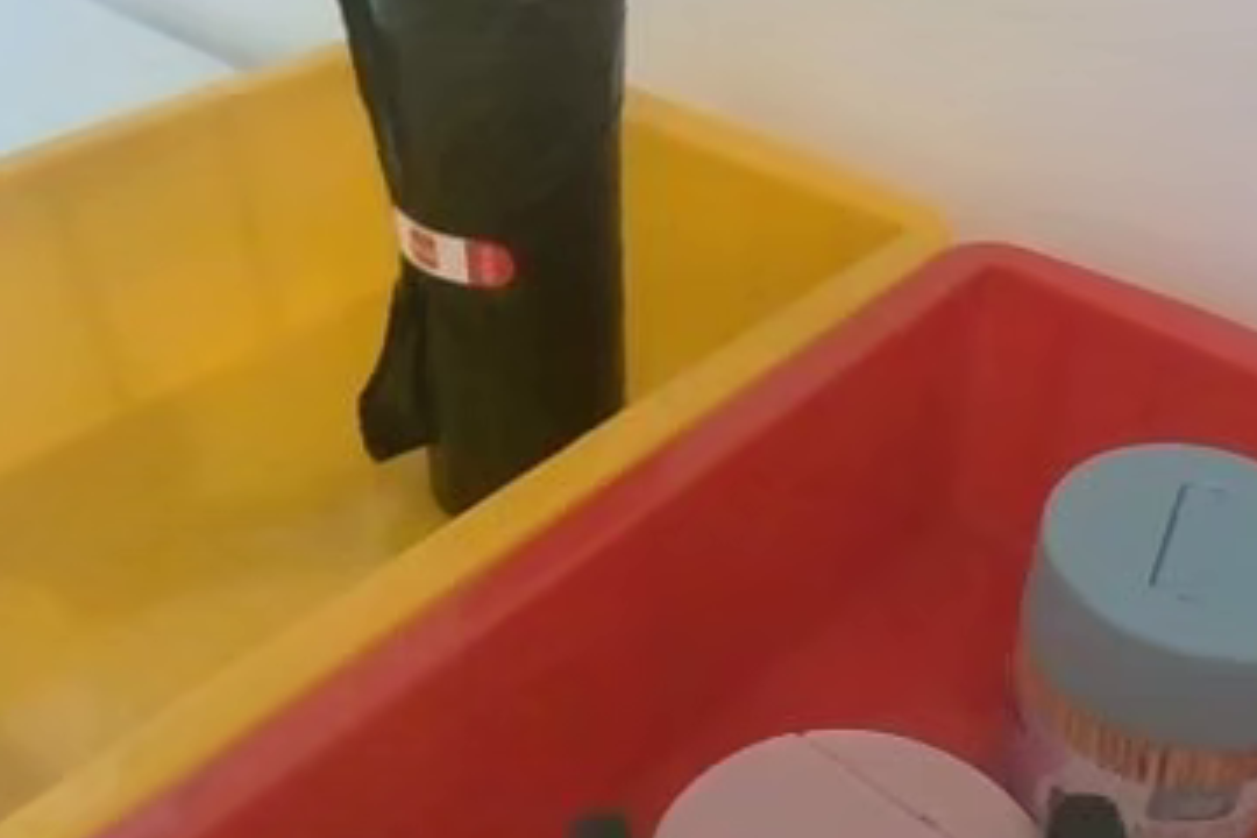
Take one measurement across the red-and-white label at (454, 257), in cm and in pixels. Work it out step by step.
True size ≈ 2.5 cm
Edges: (400, 240), (516, 277)
Apparent size = √((516 - 400)² + (277 - 240)²) = 122 px
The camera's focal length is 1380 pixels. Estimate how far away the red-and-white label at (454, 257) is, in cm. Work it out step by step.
Depth = focal length · true size / apparent size = 1380 · 2.5 / 122 = 28.3 cm
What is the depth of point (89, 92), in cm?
47.9
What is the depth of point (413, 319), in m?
0.286
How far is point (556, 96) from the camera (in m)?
0.245
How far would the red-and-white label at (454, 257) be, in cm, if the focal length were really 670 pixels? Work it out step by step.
Depth = focal length · true size / apparent size = 670 · 2.5 / 122 = 13.7 cm
